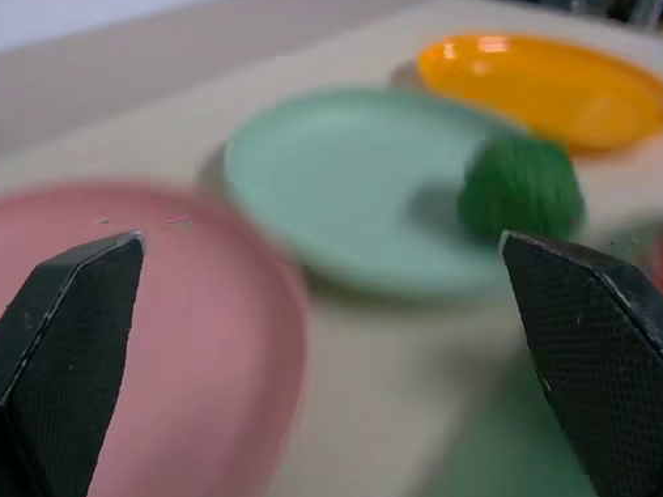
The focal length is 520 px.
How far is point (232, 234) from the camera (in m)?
0.253
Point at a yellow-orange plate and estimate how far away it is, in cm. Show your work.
Position in the image: (611, 107)
Edge pixels: (446, 38), (657, 134)
Size in the image = √((657 − 446)² + (134 − 38)²) = 232 px
Real size ≈ 19.1 cm
Distance = focal length × real size ÷ size in the image = 520 × 19.1 ÷ 232 = 42.8 cm
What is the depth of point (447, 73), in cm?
44.1
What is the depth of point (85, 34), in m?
0.529
